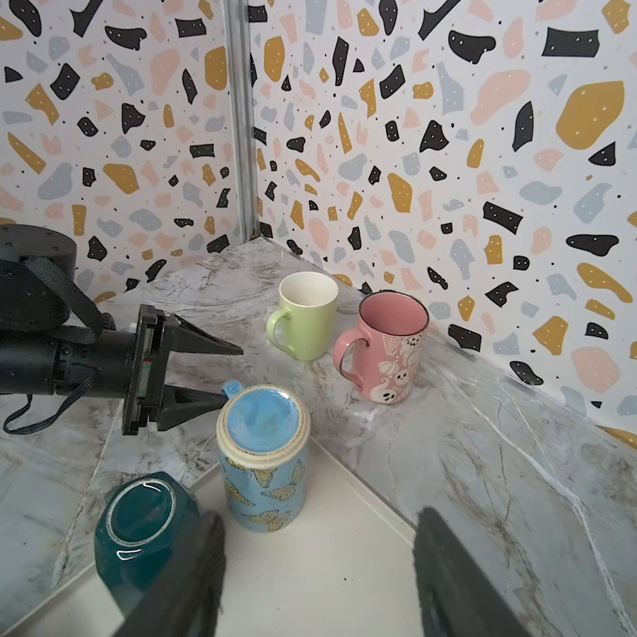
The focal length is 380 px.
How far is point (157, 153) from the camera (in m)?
0.69
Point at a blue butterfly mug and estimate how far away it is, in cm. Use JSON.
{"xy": [262, 464], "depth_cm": 31.0}
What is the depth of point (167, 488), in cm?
28.9
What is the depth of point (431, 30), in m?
0.49
